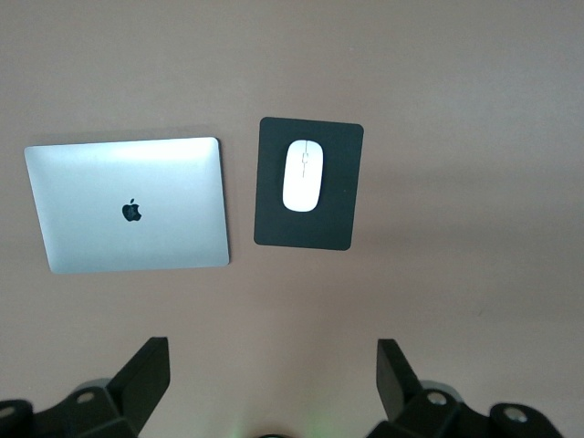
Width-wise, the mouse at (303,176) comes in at 5.9 centimetres.
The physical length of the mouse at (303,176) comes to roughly 11.2 centimetres.
